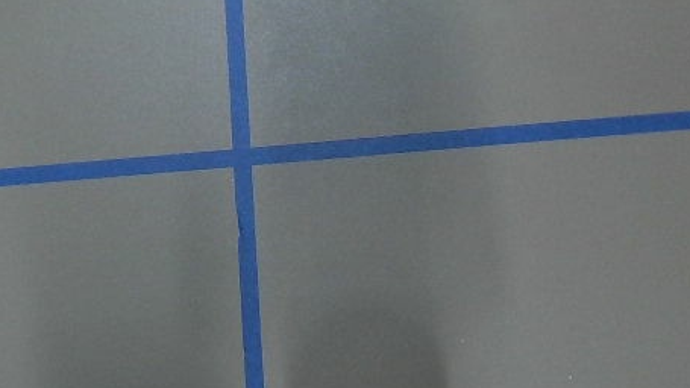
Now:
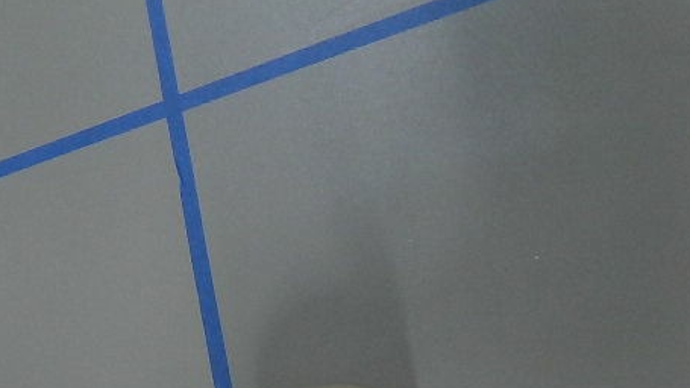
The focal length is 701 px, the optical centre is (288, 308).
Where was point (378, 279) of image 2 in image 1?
[427, 368]
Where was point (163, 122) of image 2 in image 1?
[230, 169]
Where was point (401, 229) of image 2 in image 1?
[455, 326]
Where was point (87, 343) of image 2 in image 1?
[112, 378]
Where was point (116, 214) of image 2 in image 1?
[164, 251]
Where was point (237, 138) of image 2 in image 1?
[306, 204]
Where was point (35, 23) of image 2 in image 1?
[95, 26]
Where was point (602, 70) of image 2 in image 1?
[647, 224]
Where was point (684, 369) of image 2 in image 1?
out of view
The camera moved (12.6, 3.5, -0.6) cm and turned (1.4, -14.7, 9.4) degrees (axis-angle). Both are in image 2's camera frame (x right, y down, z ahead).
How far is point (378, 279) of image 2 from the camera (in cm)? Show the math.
Same point in image 1: (427, 368)
Lens distortion: small
With the camera's turn undone = (427, 368) rotated by (-1.4, 14.7, -9.4) degrees = (639, 350)
Parallax in x = 639 - 378 = 261 px
Pixels from centre = 639 - 288 = 351 px
Depth = (focal length × move right - pixels from centre × move ahead) / parallax = (701 × 12.6 - 351 × (-0.6)) / 261 = (8832.6 - (-210.6)) / 261 = 9043.2 / 261 = 34.6 cm
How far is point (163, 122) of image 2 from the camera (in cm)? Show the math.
Same point in image 1: (230, 169)
Lens distortion: small
With the camera's turn undone = (230, 169) rotated by (-1.4, 14.7, -9.4) degrees = (389, 182)
Parallax in x = 389 - 163 = 226 px
Pixels from centre = 389 - 288 = 101 px
Depth = (focal length × move right - pixels from centre × move ahead) / parallax = (701 × 12.6 - 101 × (-0.6)) / 226 = (8832.6 - (-60.6)) / 226 = 8893.2 / 226 = 39.4 cm
